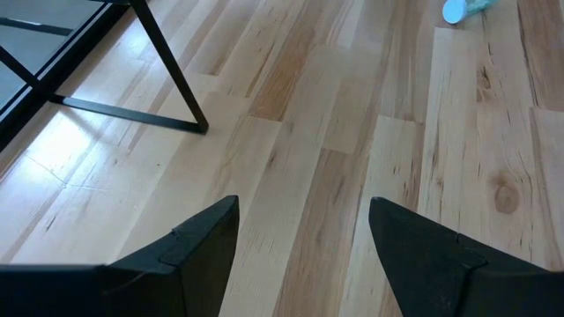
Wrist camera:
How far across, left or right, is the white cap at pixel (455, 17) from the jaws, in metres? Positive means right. 0.180
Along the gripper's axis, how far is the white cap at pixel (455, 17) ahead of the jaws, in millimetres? 255
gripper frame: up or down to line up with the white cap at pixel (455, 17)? up
